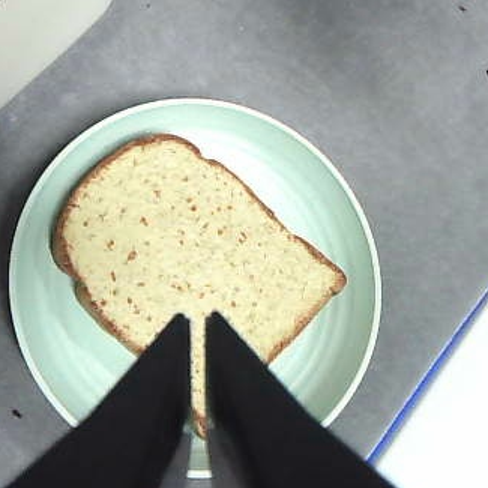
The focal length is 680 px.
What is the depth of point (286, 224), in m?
0.404
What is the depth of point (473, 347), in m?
0.409
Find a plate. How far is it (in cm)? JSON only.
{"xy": [75, 361], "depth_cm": 35.7}
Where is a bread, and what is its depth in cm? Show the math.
Location: (162, 234)
Edge pixels: (84, 177), (274, 356)
Span in the image = sqrt((274 - 84)^2 + (356 - 177)^2) = 261 px
Physical span: about 13.3 cm
Distance = focal length * physical span / span in the image = 680 * 13.3 / 261 = 34.7 cm
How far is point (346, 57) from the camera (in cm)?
45.8
